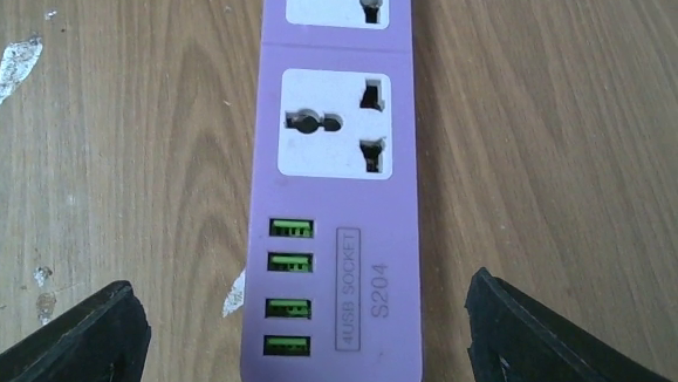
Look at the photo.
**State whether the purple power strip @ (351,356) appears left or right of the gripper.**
Confirmed: right.

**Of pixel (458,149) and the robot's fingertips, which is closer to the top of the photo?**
Pixel (458,149) is closer to the top edge than the robot's fingertips.

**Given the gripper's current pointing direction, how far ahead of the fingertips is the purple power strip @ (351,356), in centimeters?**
It's 1.2 centimeters.

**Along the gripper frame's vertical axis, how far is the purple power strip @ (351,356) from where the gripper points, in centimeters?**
You'd move 3.0 centimeters down.

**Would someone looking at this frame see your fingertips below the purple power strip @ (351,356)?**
No.

